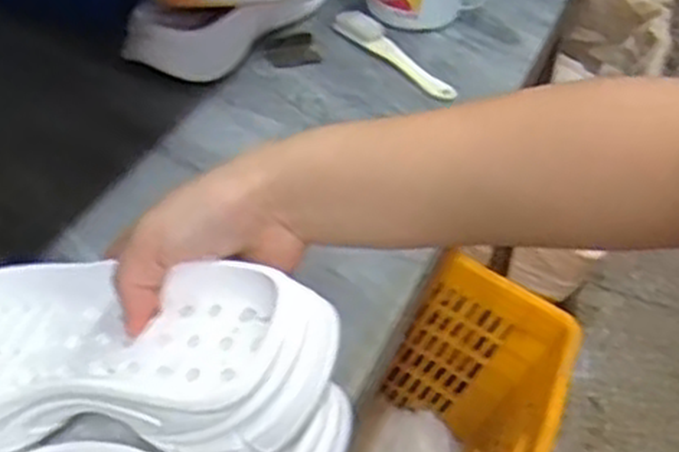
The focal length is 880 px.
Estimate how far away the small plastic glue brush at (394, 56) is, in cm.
83.7
